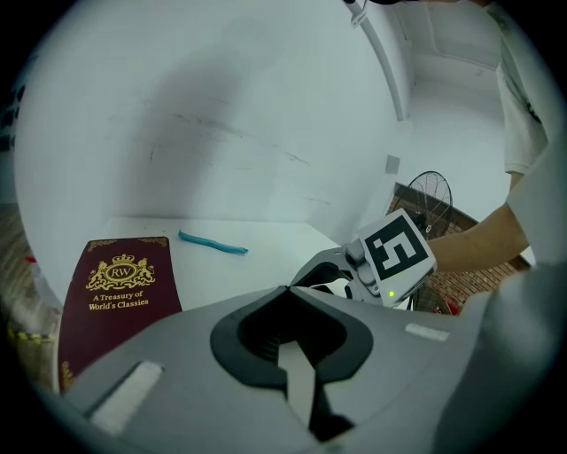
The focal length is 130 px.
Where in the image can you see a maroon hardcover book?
(114, 301)

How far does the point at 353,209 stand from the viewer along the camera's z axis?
1110mm

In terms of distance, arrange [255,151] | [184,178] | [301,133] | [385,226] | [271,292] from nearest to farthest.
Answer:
[271,292]
[385,226]
[184,178]
[255,151]
[301,133]

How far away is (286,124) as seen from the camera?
1.334ft

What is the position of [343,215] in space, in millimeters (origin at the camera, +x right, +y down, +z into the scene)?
(476, -76, 1030)

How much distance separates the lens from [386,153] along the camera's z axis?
1.116m

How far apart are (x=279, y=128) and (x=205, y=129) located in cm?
23.9

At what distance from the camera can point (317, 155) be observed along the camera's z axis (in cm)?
56.3

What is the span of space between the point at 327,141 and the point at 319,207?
35.5 centimetres

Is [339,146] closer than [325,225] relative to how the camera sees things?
Yes

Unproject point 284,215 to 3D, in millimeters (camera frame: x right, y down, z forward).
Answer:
(1, -44, 620)

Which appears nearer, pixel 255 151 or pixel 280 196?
pixel 255 151

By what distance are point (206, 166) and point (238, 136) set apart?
127mm

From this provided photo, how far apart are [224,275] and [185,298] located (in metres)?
0.085

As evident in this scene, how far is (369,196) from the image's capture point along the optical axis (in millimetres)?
1268

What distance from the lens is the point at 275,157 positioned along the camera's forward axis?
44.8 cm

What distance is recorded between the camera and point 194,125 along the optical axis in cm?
25.6

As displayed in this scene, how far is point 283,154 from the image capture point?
461 millimetres
